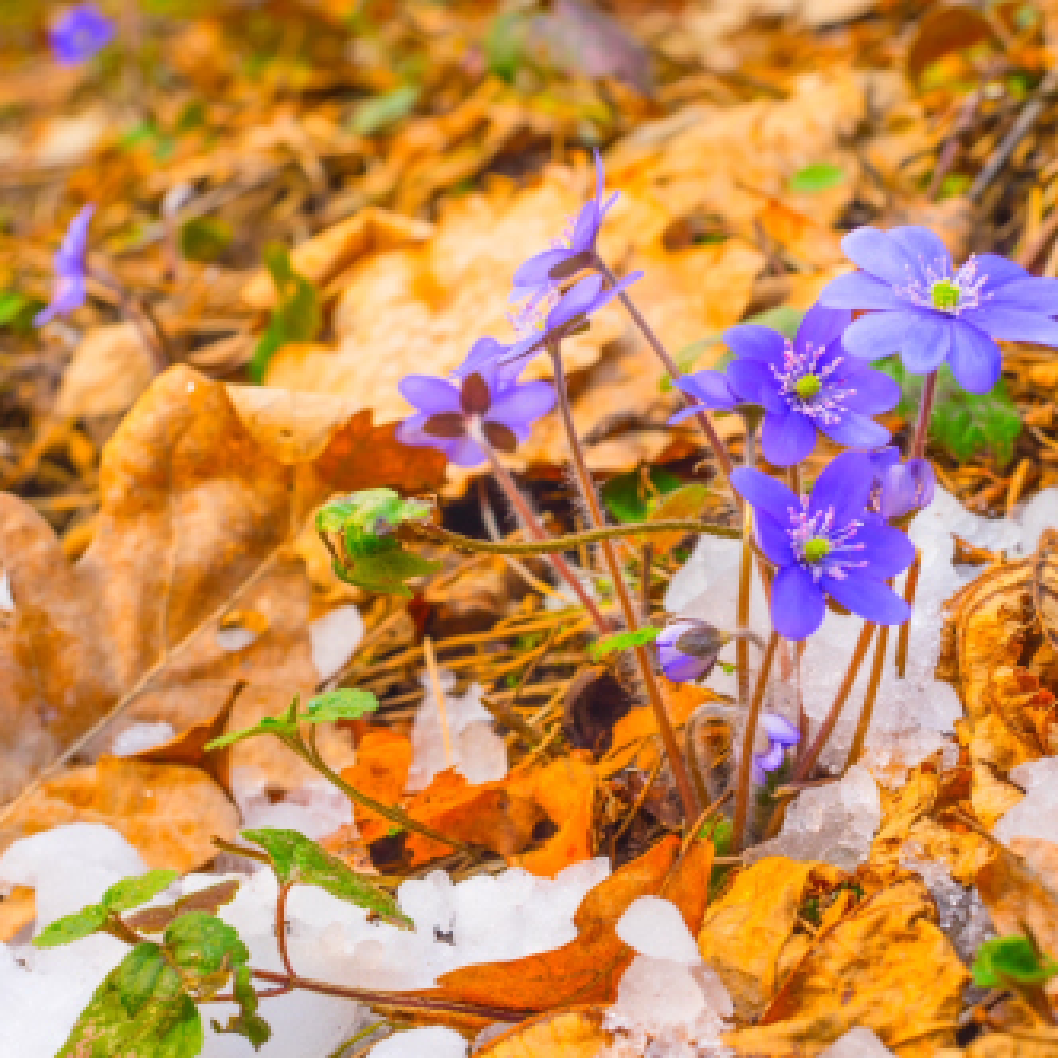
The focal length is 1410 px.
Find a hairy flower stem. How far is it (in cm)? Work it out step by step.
Location: (623, 597)
Endpoints: (546, 348), (693, 814)
Size in pixels = sqrt((693 - 546)^2 + (814 - 348)^2) = 489 px
Physical size: about 5.6 cm
Distance = focal length * physical size / size in pixels = 1410 * 5.6 / 489 = 16.1 cm
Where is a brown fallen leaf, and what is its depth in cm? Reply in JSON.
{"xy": [68, 798], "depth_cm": 19.2}
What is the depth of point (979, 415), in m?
0.210
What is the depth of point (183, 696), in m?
0.207
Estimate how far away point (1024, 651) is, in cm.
16.9
